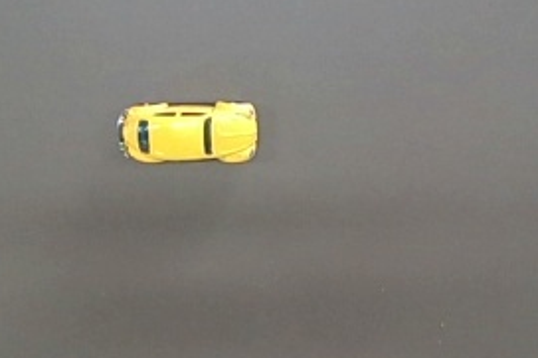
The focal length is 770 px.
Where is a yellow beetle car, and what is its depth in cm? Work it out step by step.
Location: (157, 131)
Endpoints: (117, 132), (256, 132)
Apparent size = 256 - 117 = 139 px
Physical size ≈ 10.9 cm
Distance from the camera = focal length * physical size / apparent size = 770 * 10.9 / 139 = 60.4 cm
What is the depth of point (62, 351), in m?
0.662
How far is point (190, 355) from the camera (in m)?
0.663
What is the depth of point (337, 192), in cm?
63.3
